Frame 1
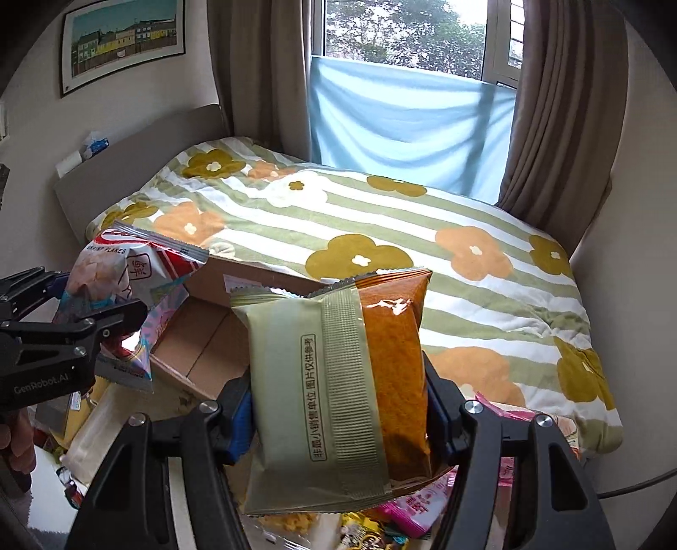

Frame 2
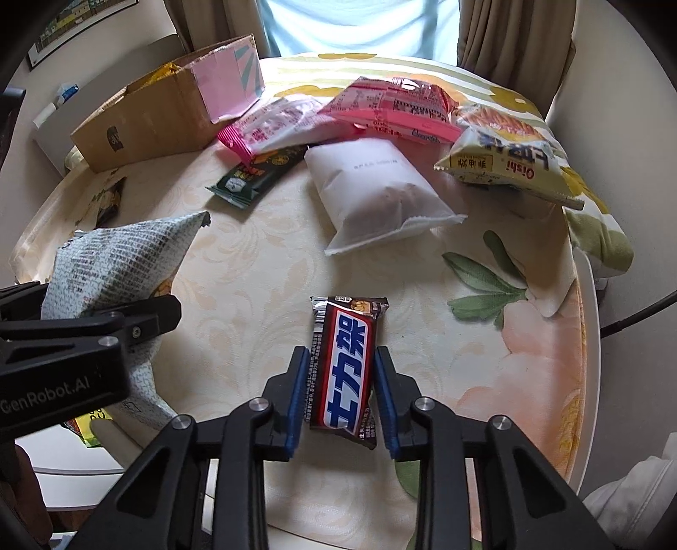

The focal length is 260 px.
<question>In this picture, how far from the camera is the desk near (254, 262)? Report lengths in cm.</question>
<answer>Around 15.5 cm.</answer>
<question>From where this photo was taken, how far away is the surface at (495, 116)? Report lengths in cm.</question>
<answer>Around 15.5 cm.</answer>
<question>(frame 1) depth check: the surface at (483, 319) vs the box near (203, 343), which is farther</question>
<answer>The surface at (483, 319).</answer>
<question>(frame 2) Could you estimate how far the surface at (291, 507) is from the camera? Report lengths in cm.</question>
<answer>Around 9.3 cm.</answer>
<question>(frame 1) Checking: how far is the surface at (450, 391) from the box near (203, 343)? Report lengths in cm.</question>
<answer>Around 35.3 cm.</answer>
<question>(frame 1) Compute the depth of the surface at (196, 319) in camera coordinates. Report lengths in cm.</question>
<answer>Around 36.2 cm.</answer>
